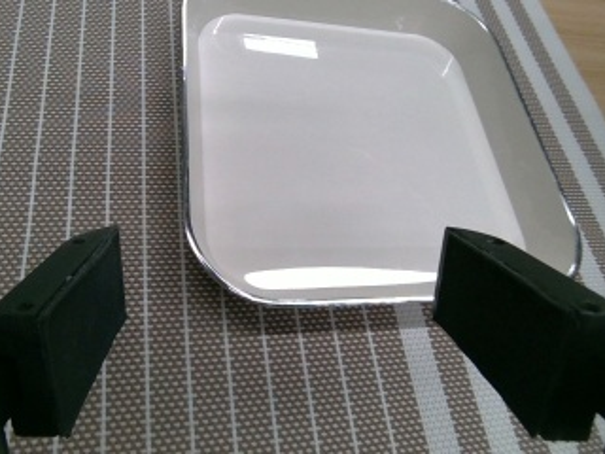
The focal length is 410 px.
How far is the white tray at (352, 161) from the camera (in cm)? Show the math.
Real span ≈ 15.0 cm
Opposite edges: (186, 154), (541, 147)
Apparent span = √((541 − 186)² + (154 − 147)²) = 355 px
Depth = focal length × real span / apparent span = 410 × 15.0 / 355 = 17.3 cm
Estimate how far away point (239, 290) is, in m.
0.124
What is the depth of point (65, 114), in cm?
15.8
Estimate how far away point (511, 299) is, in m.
0.072
